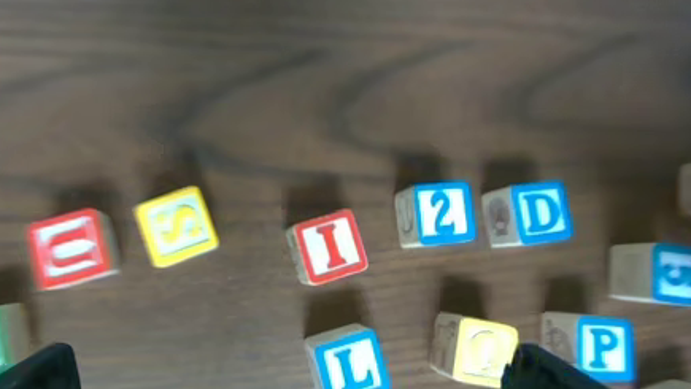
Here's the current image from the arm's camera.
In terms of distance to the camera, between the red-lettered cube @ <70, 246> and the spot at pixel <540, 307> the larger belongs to the spot at pixel <540, 307>.
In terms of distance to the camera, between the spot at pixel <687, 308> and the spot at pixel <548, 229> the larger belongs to the spot at pixel <687, 308>.
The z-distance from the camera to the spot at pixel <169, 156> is 26.0 centimetres.
